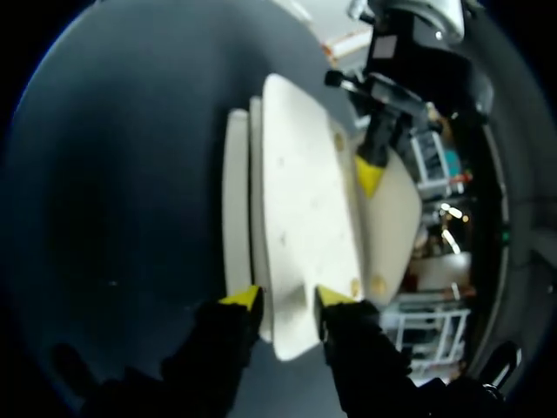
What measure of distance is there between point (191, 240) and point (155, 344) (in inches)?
3.10

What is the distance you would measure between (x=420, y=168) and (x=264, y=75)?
8.690 feet

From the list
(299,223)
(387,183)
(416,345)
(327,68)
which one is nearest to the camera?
(299,223)

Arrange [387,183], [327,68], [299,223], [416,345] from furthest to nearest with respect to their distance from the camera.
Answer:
[416,345]
[327,68]
[387,183]
[299,223]

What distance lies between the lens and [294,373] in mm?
162

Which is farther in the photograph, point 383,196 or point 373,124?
point 383,196

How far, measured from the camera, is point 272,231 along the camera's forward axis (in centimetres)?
10.9

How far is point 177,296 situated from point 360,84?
199 millimetres

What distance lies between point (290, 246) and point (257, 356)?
0.113 m

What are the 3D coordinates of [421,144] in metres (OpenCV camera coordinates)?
(1.892, -1.005, 1.957)

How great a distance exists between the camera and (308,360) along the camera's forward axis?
18.3 centimetres

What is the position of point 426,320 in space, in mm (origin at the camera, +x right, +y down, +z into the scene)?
(2445, 1823, 2158)

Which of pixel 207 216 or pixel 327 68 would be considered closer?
pixel 207 216

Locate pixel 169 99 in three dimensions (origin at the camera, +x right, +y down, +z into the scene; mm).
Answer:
(-94, -93, 104)

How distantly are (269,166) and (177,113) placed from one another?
90 millimetres

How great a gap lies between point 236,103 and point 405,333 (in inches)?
158.94

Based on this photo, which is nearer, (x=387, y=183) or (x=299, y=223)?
(x=299, y=223)

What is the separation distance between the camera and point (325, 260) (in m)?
0.137

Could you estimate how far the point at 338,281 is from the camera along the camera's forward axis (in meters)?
0.146

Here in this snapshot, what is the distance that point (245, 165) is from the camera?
0.140m

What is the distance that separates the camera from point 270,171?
11.2cm

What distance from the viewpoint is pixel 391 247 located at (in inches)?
5.89

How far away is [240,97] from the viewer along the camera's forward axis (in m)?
0.163
